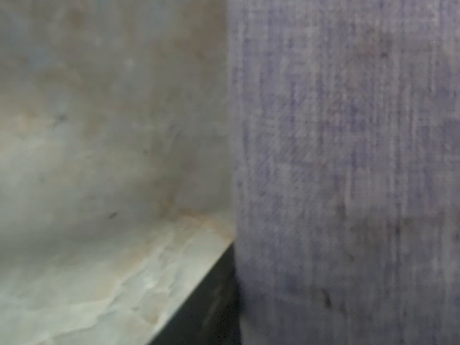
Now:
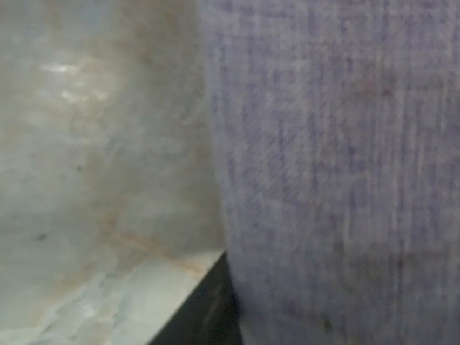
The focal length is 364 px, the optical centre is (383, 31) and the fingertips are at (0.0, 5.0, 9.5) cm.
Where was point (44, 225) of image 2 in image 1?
[115, 205]
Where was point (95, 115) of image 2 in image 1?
[159, 104]
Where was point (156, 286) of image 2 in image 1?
[205, 257]
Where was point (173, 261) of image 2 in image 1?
[219, 233]
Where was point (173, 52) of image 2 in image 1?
[221, 47]
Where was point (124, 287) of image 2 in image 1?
[179, 259]
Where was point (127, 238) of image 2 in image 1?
[182, 214]
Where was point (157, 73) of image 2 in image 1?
[209, 65]
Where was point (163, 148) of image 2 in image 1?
[213, 131]
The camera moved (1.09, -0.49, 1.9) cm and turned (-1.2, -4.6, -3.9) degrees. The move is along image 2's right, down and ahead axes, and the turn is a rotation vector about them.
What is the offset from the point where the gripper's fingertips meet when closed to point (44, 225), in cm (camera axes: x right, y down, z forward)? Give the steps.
In image 1: (115, 205)
Lens distortion: small
Without the rotation = (115, 205) rotated by (1.2, 4.6, 3.9) degrees = (150, 170)
Disparity in x = 150 - 44 = 106 px
Pixels from centre = 150 - 383 = -233 px
Depth = (focal length * move right - pixels from centre * move ahead) / disparity = (364 * 1.09 - (-233) * 1.9) / 106 = (396.76 - (-442.7)) / 106 = 839.46 / 106 = 7.9 cm
Right of the camera ≈ -7.4 cm
Down from the camera ≈ 4.0 cm
Offset = (right, down, depth) - fingertips = (-7.4, 4.0, 7.9) - (0.0, 5.0, 9.5) = (-7.4, -1.0, -1.6) cm
Would closing now pinch that exact spot? no
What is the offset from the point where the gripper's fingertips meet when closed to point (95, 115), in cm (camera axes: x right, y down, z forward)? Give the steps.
In image 1: (159, 104)
Lens distortion: small
Without the rotation = (159, 104) rotated by (1.2, 4.6, 3.9) degrees = (194, 79)
Disparity in x = 194 - 95 = 99 px
Pixels from centre = 194 - 383 = -189 px
Depth = (focal length * move right - pixels from centre * move ahead) / disparity = (364 * 1.09 - (-189) * 1.9) / 99 = (396.76 - (-359.1)) / 99 = 755.86 / 99 = 7.6 cm
Right of the camera = (x - centre x) * depth / focal length = (95 - 383) * 7.6 / 364 = -6.0 cm
Down from the camera = (y - centre y) * depth / focal length = (115 - 31) * 7.6 / 364 = 1.8 cm
Offset = (right, down, depth) - fingertips = (-6.0, 1.8, 7.6) - (0.0, 5.0, 9.5) = (-6.0, -3.2, -1.9) cm
Would closing now pinch that exact spot? no
